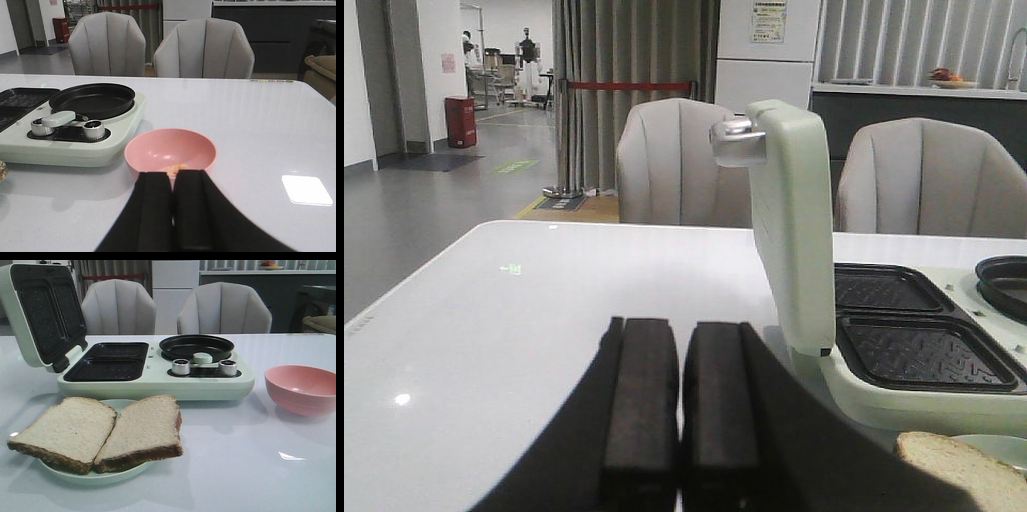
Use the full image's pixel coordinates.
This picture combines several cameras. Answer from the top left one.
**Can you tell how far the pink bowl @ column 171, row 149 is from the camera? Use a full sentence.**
Along the camera's viewing axis, the pink bowl @ column 171, row 149 is 42.6 cm out.

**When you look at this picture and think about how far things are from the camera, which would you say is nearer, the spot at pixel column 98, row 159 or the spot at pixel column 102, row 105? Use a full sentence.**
Looking at the spot at pixel column 98, row 159 and the spot at pixel column 102, row 105, the camera sits closer to the spot at pixel column 98, row 159.

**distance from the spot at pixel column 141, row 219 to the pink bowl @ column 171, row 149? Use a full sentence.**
The vector from the spot at pixel column 141, row 219 to the pink bowl @ column 171, row 149 has a length of 34.7 cm.

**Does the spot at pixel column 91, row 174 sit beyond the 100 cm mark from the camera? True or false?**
False.

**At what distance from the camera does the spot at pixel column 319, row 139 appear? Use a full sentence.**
From the lens, the spot at pixel column 319, row 139 is about 51.3 cm away.

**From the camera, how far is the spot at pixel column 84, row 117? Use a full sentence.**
The depth of the spot at pixel column 84, row 117 is 45.2 cm.

